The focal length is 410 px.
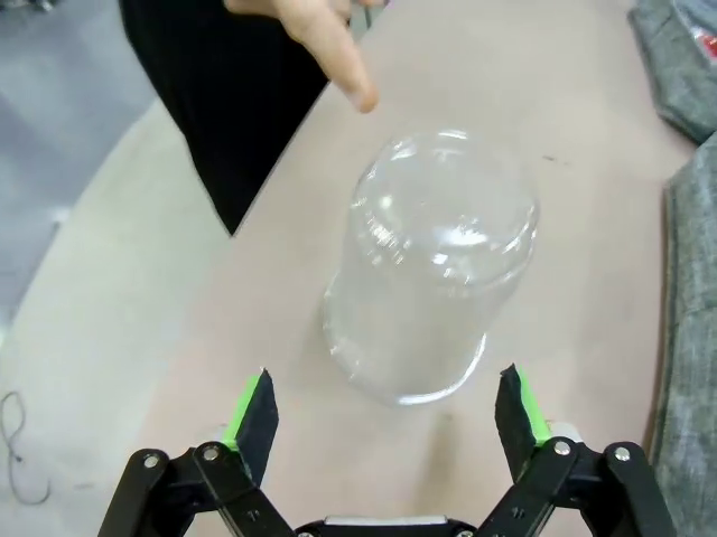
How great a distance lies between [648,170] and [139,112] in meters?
1.822

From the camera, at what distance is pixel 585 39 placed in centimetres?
33.8

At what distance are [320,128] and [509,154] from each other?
5.16 inches

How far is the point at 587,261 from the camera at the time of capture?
0.232 m

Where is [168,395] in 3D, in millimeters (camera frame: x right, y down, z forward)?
(-102, 63, 189)

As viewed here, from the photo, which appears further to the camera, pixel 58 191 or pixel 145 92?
pixel 145 92

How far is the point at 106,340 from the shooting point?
42.76 inches

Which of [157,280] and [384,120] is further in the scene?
[157,280]

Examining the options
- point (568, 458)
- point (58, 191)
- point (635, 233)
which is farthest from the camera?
point (58, 191)

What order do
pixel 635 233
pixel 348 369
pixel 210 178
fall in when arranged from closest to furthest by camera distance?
1. pixel 348 369
2. pixel 635 233
3. pixel 210 178

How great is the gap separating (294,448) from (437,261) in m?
0.129

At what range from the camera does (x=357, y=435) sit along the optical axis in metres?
0.188

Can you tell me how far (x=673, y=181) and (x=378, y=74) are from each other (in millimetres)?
253

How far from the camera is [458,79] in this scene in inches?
11.40

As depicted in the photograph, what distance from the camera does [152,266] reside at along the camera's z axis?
119.6 centimetres

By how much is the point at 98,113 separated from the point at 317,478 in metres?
1.919

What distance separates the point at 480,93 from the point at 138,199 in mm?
1369

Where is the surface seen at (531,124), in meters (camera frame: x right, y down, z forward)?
(0.127, -0.114, 0.275)

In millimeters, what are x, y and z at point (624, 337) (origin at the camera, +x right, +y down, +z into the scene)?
(162, 39, 213)

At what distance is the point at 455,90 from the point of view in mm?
284

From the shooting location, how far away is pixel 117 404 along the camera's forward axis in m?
1.003

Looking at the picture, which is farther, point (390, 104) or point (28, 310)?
point (28, 310)

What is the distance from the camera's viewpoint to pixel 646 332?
8.44 inches
